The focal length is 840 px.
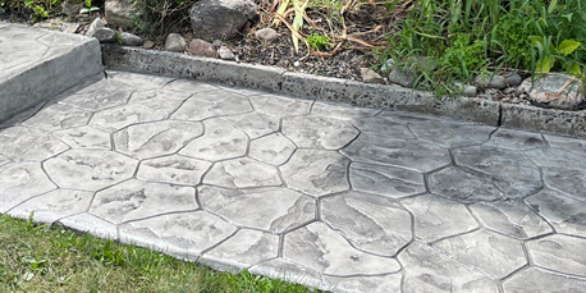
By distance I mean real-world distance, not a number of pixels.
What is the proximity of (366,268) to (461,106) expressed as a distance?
1663 mm

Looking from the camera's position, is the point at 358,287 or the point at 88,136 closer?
the point at 358,287

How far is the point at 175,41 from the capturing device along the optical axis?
508cm

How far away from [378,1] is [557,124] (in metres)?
1.51

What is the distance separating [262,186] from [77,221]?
2.82 feet

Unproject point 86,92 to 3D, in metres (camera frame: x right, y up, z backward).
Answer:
(-1.18, 0.31, -4.74)

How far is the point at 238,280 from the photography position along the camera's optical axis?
3.08m

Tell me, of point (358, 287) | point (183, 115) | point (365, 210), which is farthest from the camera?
point (183, 115)

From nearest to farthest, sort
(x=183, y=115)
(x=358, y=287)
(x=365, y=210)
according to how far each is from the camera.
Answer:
1. (x=358, y=287)
2. (x=365, y=210)
3. (x=183, y=115)

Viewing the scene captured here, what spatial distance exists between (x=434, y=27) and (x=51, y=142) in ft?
7.28

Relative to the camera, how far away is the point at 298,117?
455cm

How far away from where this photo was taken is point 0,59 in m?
4.57

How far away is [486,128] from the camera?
4.54 metres

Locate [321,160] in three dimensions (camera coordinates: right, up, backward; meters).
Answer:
(0.13, -0.07, -4.07)

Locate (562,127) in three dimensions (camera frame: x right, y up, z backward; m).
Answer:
(1.38, 0.10, -4.49)

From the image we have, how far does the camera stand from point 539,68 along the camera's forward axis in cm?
463

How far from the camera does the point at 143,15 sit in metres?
5.16

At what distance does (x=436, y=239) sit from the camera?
3.45m

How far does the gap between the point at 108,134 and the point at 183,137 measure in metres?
0.38

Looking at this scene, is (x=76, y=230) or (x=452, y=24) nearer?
(x=76, y=230)

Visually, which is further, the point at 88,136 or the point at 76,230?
the point at 88,136

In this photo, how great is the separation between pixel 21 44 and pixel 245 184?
189 cm

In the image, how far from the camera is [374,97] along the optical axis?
15.5ft
